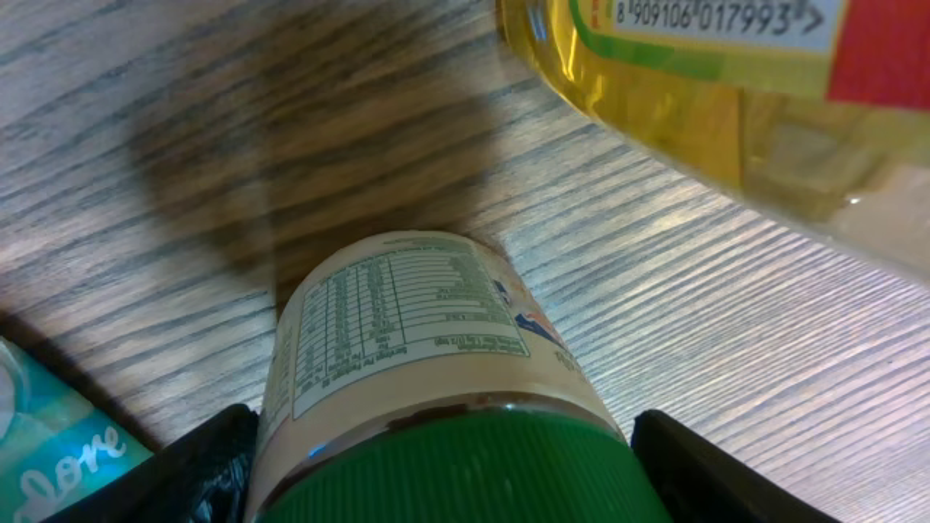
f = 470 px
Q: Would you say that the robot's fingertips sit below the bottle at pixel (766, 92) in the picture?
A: Yes.
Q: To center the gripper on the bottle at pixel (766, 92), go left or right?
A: Relative to my fingers, the bottle at pixel (766, 92) is on my right.
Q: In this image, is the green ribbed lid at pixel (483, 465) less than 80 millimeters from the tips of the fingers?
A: yes
